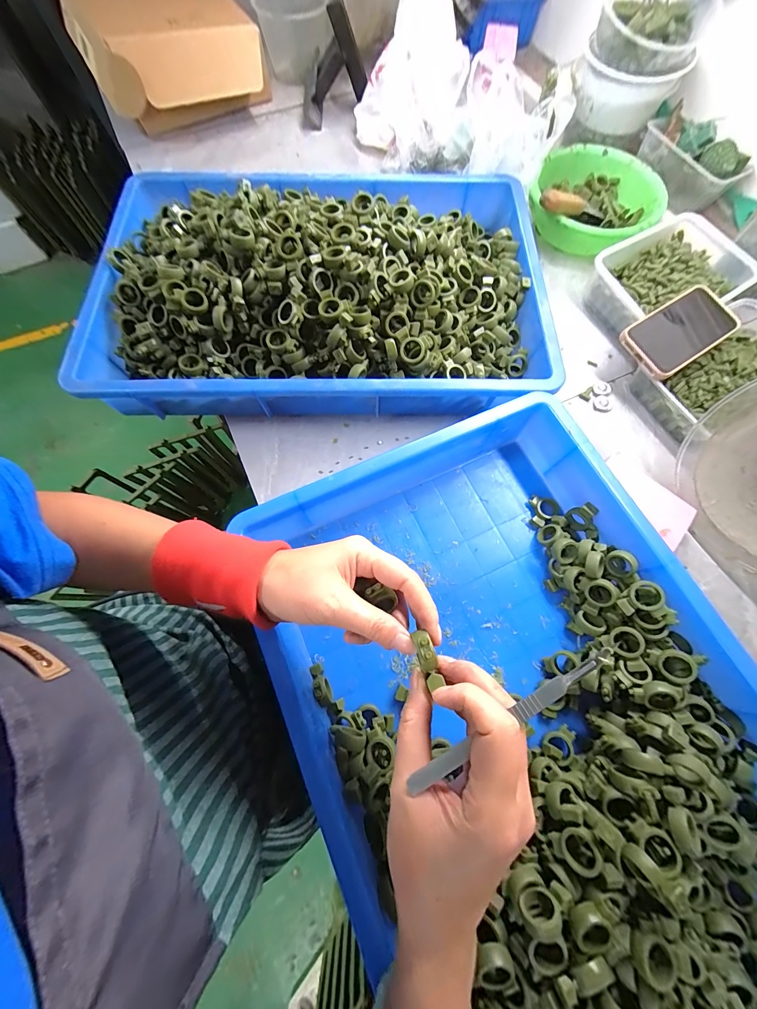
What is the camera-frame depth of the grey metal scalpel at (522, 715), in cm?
18.7
